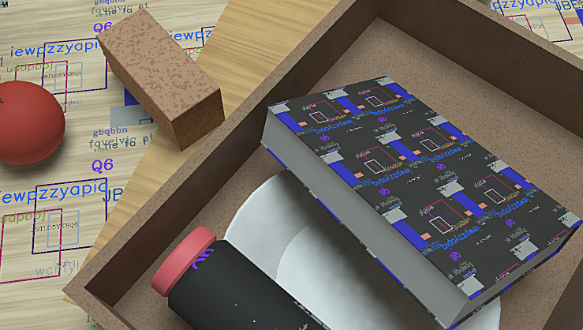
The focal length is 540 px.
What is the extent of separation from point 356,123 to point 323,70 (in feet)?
0.380

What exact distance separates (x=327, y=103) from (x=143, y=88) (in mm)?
155

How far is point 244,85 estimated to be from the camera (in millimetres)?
523

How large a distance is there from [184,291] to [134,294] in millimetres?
103

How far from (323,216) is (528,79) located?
227mm

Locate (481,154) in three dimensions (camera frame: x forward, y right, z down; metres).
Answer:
(0.424, 0.149, -0.008)

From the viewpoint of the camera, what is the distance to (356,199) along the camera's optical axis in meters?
0.362

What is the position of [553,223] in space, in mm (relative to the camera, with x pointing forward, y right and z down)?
(376, 182, 41)

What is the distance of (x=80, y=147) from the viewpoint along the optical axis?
48.9cm

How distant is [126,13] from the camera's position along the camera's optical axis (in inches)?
21.95

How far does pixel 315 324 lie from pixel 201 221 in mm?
148

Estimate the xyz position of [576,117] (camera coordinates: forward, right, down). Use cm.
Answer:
(49.0, 25.8, -4.3)

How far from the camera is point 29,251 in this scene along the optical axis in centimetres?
44.6

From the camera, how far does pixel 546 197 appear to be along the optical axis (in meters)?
0.398

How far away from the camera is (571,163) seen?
0.493 m

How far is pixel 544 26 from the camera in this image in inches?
22.25

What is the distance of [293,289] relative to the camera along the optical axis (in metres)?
0.432
